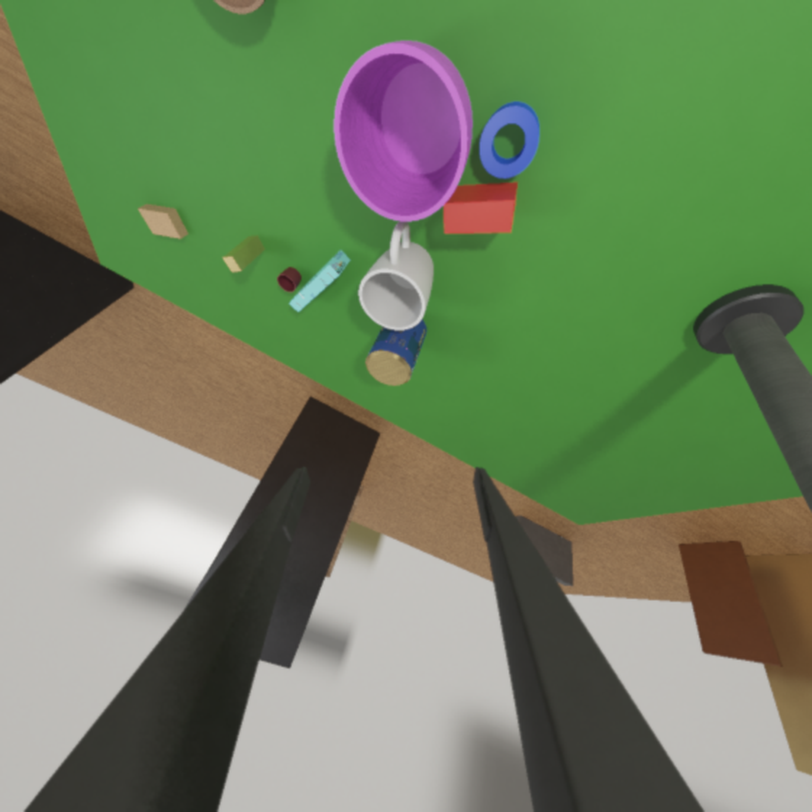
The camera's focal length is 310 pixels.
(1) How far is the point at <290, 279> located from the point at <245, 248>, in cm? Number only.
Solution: 7.1
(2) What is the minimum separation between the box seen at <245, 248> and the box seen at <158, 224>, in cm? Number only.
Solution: 11.7
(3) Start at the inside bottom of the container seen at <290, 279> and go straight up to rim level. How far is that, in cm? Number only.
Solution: 2.4
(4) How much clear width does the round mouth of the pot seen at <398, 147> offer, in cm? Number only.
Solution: 11.1
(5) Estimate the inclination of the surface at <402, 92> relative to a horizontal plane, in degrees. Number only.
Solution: 0
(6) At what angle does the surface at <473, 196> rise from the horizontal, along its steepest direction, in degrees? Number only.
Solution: 88
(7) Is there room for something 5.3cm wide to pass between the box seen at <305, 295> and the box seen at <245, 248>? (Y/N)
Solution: Y
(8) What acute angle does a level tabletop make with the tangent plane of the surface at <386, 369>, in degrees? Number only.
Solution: 0
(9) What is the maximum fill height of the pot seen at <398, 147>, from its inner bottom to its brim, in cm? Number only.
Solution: 8.1
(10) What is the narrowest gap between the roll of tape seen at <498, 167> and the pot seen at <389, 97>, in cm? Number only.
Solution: 1.1
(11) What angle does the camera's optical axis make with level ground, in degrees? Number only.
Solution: 35
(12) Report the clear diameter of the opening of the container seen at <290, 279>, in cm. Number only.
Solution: 2.9
